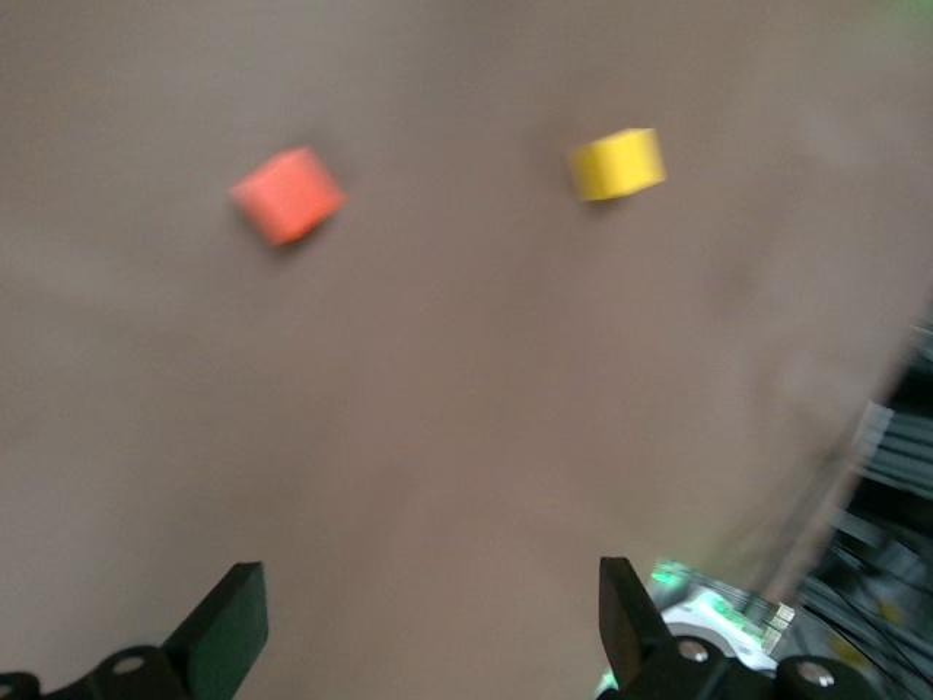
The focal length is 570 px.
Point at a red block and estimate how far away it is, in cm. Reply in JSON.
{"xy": [289, 196], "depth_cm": 41.3}
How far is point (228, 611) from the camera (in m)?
0.127
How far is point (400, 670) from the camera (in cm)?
55.1
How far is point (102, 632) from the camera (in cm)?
44.0
